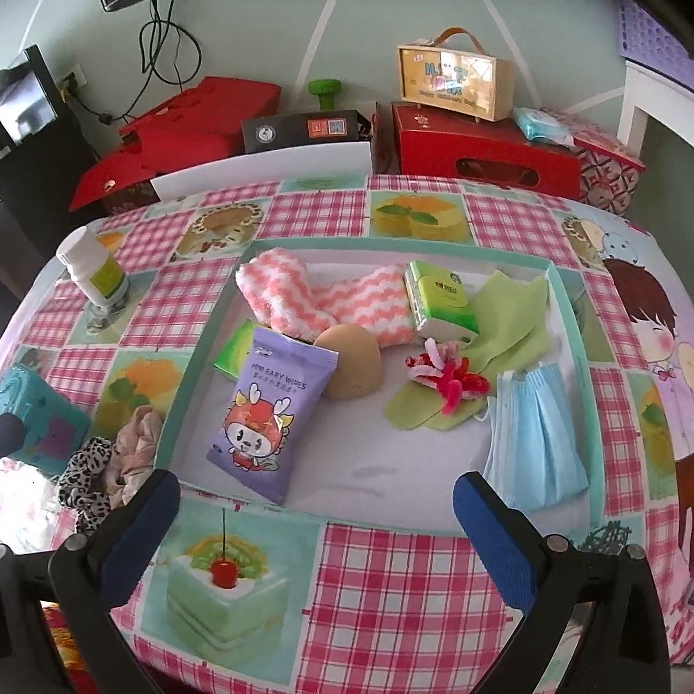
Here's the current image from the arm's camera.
**Question:** Camera distance of the tan sponge located at (353,360)? A rough figure will do.
**Answer:** The tan sponge located at (353,360) has a depth from the camera of 21cm.

**Question:** How far away does the tray located at (180,405) sit from the point where this was shot? A rough figure will do.
**Answer:** The camera sees the tray located at (180,405) at a depth of 23cm.

**Question:** The purple wipes pack located at (268,411) — real length? A rough figure will do.
**Answer:** Judging from the image, the purple wipes pack located at (268,411) is about 10cm long.

